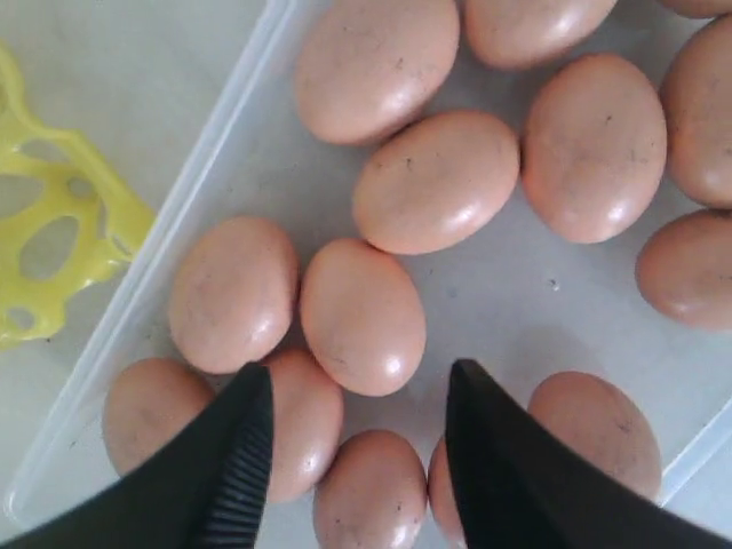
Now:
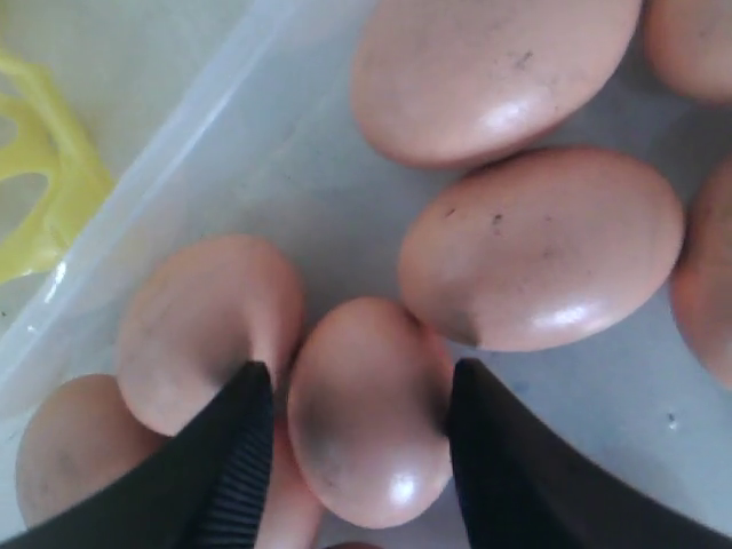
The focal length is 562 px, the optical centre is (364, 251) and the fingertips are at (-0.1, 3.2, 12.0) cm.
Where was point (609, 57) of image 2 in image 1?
[448, 53]
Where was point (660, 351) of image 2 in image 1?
[528, 233]
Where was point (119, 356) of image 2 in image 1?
[178, 321]
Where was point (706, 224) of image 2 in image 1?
[529, 140]
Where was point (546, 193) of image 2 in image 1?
[433, 141]
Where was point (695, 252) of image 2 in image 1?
[528, 160]
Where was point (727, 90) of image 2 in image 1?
[516, 60]
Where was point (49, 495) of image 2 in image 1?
[140, 442]
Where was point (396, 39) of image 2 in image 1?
[321, 68]
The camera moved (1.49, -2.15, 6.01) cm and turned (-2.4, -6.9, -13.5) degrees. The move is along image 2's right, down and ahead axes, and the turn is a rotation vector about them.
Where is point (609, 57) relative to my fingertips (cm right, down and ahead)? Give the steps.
In image 1: (448, 53)
Lens distortion: small
With the camera's turn undone = (448, 53) rotated by (2.4, 6.9, 13.5) degrees = (569, 54)
Disparity in x = 569 - 609 = -40 px
Pixels from centre = 569 - 364 = 205 px
Depth = (focal length × move right - pixels from centre × move ahead) / disparity = (562 × 1.49 - 205 × 6.01) / (-40) = (837.38 - 1232.05) / (-40) = -394.67 / (-40) = 9.9 cm
Right of the camera = (x - centre x) × depth / focal length = (609 - 364) × 9.9 / 562 = 4.3 cm
Down from the camera = (y - centre y) × depth / focal length = (57 - 251) × 9.9 / 562 = -3.4 cm
From the fingertips = (right, down, depth) - fingertips = (4.3, -3.4, 9.9) - (-0.1, 3.2, 12.0) = (4.4, -6.6, -2.1) cm
Between the fingers? no
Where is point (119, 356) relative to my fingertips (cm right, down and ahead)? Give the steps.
In image 1: (178, 321)
Lens distortion: small
With the camera's turn undone = (178, 321) rotated by (2.4, 6.9, 13.5) degrees = (242, 260)
Disparity in x = 242 - 119 = 123 px
Pixels from centre = 242 - 364 = -122 px
Depth = (focal length × move right - pixels from centre × move ahead) / disparity = (562 × 1.49 - (-122) × 6.01) / 123 = (837.38 - (-733.22)) / 123 = 1570.6 / 123 = 12.8 cm
Right of the camera = (x - centre x) × depth / focal length = (119 - 364) × 12.8 / 562 = -5.6 cm
Down from the camera = (y - centre y) × depth / focal length = (356 - 251) × 12.8 / 562 = 2.4 cm
From the fingertips = (right, down, depth) - fingertips = (-5.6, 2.4, 12.8) - (-0.1, 3.2, 12.0) = (-5.5, -0.8, 0.8) cm
Between the fingers? no
